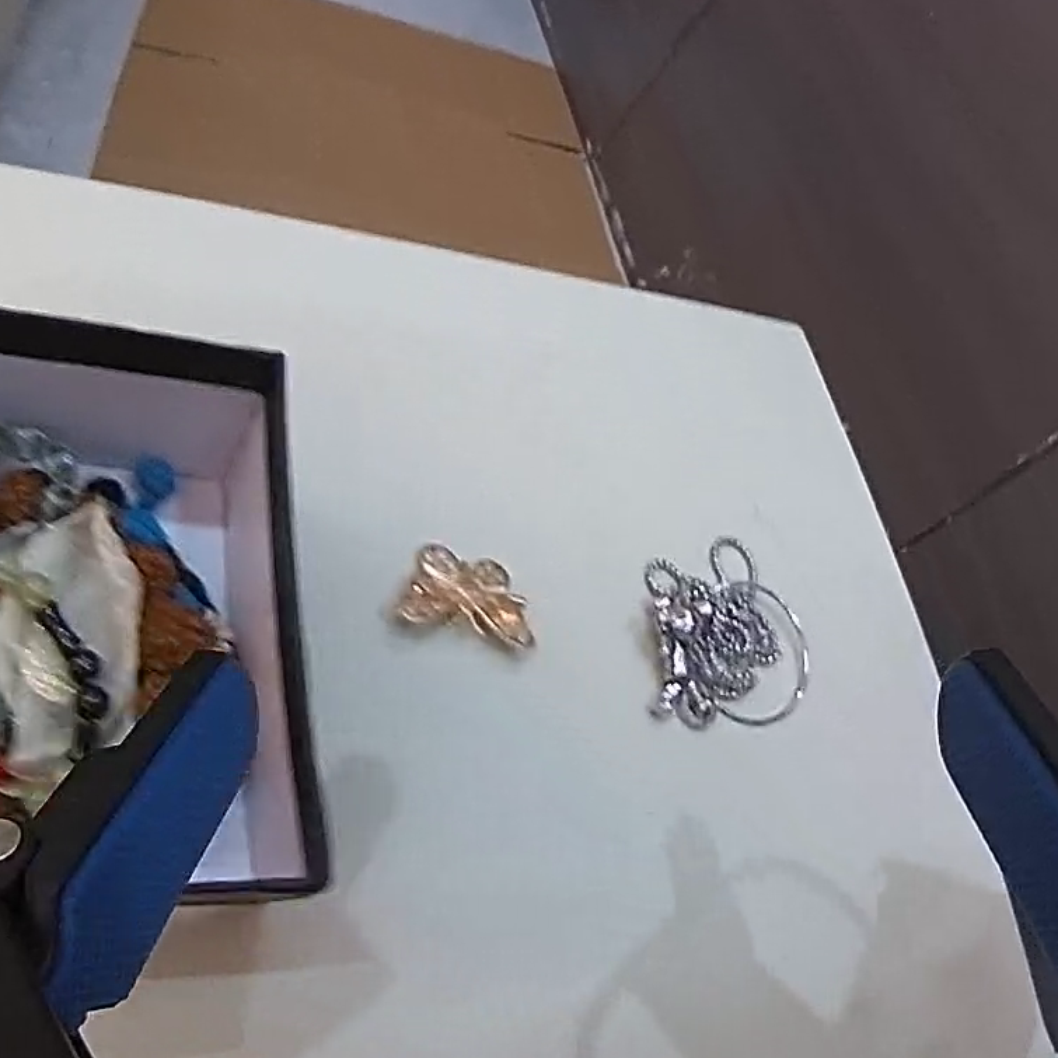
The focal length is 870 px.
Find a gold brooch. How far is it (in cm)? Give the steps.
Position in the image: (464, 600)
Edges: (406, 581), (527, 611)
Span in pixels = √((527 − 406)² + (611 − 581)²) = 125 px
True span ≈ 3.6 cm
Distance from the camera = focal length × true span / span in pixels = 870 × 3.6 / 125 = 25.1 cm
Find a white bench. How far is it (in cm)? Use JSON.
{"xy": [559, 907], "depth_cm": 19.9}
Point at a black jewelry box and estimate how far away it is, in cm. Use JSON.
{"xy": [24, 585], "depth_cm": 14.6}
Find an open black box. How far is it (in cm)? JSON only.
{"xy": [229, 453], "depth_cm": 20.2}
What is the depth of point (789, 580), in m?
0.312
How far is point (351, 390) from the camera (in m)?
0.259
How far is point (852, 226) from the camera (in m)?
0.821
